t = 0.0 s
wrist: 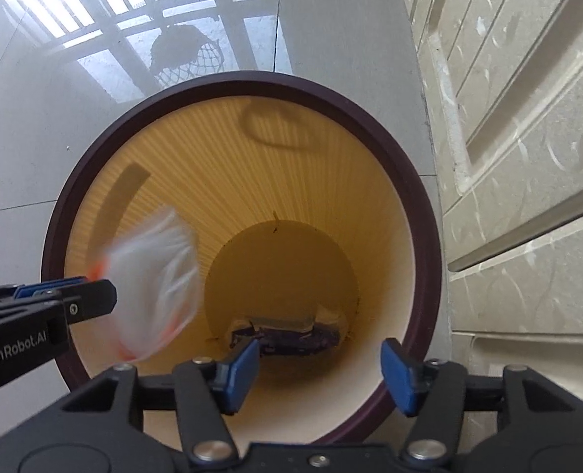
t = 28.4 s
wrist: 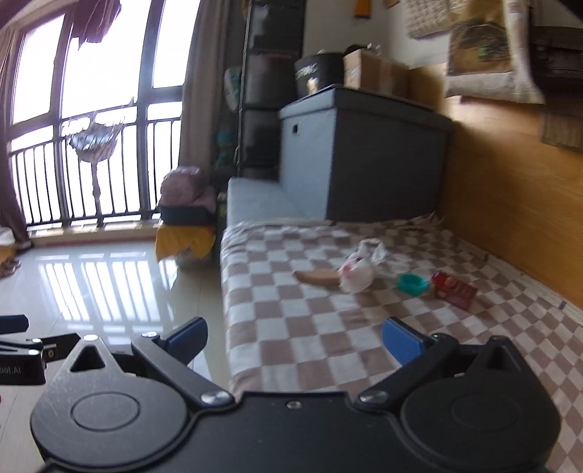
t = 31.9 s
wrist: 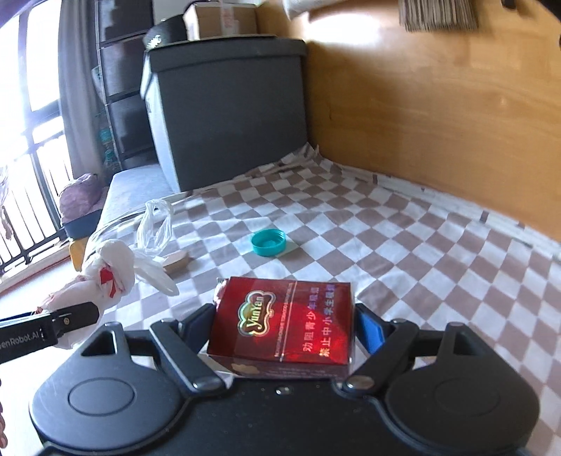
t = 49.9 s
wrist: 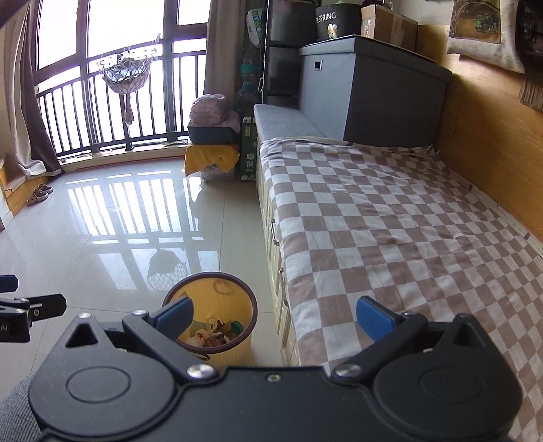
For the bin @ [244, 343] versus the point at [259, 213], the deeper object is the point at [259, 213].
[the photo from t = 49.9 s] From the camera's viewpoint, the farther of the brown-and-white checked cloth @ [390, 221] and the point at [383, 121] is the point at [383, 121].
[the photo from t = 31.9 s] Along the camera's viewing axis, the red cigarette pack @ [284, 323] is 11.5 centimeters out.
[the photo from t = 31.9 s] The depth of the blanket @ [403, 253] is 32.5 centimeters.
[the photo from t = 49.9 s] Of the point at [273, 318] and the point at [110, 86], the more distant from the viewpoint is the point at [110, 86].
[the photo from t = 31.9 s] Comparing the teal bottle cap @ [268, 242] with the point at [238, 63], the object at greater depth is the point at [238, 63].
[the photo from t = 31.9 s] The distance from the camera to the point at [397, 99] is 39.9 centimeters.
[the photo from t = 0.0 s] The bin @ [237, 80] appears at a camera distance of 21.5 centimeters.
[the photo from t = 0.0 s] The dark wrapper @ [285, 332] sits 40.3 centimeters from the camera.
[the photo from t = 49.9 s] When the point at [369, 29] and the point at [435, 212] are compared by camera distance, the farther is the point at [369, 29].
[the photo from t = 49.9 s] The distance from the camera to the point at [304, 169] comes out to 56.3 centimeters.
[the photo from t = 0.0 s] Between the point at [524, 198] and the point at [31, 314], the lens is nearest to the point at [31, 314].
